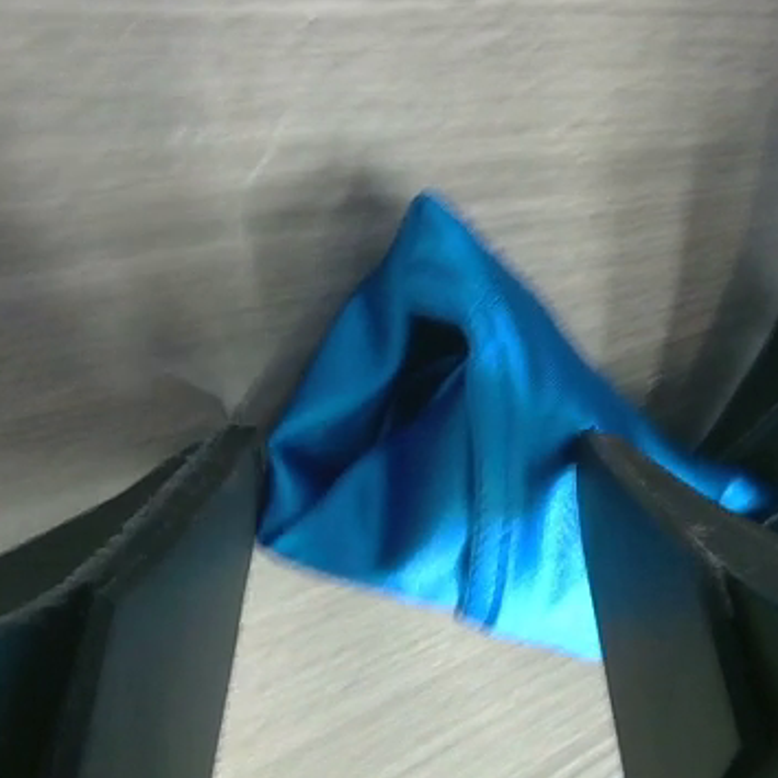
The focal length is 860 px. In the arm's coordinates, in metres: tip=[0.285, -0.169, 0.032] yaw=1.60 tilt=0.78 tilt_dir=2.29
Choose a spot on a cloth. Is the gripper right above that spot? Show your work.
Cloth: pixel (424, 485)
Spot straight below the gripper: (414, 452)
Offset right in the picture ~ -0.002 m
Offset up in the picture ~ -0.004 m
Picture right, in the arm's axes = (cos(yaw), sin(yaw)) = (cos(1.60), sin(1.60)) = (-0.029, 1.000)
Picture up, in the arm's axes = (-sin(yaw), cos(yaw)) = (-1.000, -0.029)
Move = offset right * picture right + offset up * picture up = -0.002 * (-0.029, 1.000) + (-0.004) * (-1.000, -0.029) = (0.004, -0.002) m
Goal = tip + move = (0.285, -0.169) + (0.004, -0.002) = (0.289, -0.171) m
Distance to move = sqrt(0.004**2 + (-0.002)**2) = 0.004 m
Lined up (within 0.02 m)? 0.004 < 0.02, so yes
